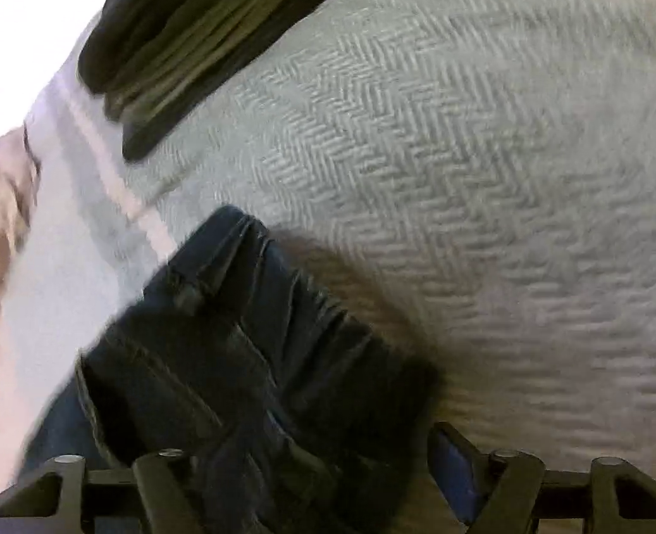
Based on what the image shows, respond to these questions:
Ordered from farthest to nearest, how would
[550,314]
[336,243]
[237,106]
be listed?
[237,106] → [336,243] → [550,314]

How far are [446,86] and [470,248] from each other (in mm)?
89

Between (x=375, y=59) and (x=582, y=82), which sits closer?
(x=582, y=82)

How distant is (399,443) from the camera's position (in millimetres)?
158

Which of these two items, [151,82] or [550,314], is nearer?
[550,314]

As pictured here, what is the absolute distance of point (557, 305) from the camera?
0.147 metres

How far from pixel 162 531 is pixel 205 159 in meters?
0.273

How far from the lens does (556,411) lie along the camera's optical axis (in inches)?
5.36

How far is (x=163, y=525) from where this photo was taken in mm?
64

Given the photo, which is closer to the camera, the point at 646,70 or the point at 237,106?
the point at 646,70

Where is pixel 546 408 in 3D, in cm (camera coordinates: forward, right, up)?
(13.9, 7.2, -4.5)

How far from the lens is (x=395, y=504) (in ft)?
0.481

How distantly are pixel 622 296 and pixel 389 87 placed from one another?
15.6 cm

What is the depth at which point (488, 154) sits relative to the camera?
0.186 meters

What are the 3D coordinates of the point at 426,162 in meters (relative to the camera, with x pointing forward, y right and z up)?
(0.203, 0.043, 0.047)

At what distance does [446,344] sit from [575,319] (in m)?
0.049

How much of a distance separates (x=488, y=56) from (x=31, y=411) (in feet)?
1.429

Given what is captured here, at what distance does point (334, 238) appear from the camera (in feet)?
0.709

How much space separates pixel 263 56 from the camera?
312 millimetres

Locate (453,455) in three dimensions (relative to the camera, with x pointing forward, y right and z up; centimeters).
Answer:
(9.7, 2.8, -4.2)

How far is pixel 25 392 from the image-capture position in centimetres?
36.7

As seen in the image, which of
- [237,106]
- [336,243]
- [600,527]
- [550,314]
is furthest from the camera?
[237,106]

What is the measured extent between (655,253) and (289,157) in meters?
0.188
